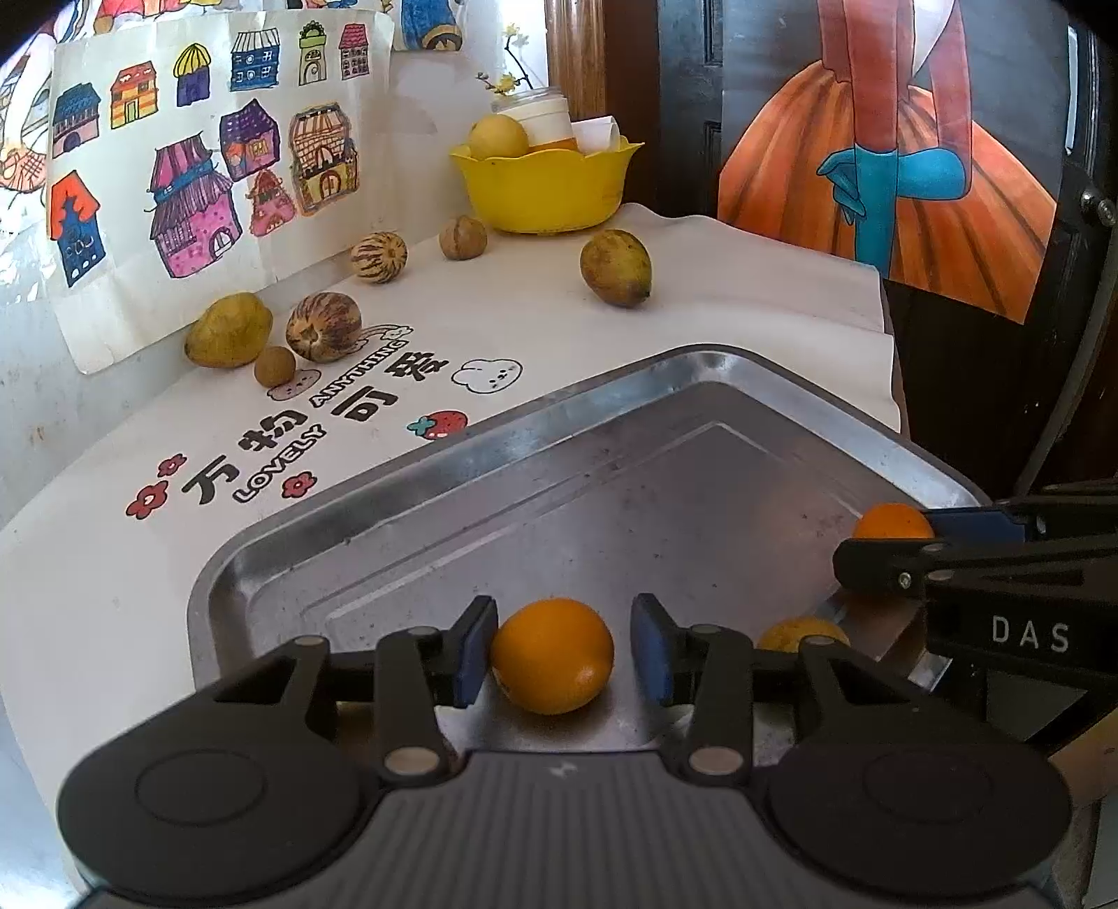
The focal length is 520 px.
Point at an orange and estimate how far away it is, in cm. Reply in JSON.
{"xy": [553, 652], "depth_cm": 12.8}
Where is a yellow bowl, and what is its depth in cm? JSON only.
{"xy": [553, 191], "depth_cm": 45.2}
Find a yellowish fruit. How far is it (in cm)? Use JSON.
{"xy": [230, 333], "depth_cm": 30.7}
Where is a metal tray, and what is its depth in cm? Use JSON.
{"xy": [700, 477], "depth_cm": 22.3}
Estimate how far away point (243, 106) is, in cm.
27.2
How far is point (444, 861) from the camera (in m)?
0.043
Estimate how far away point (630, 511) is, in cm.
21.1
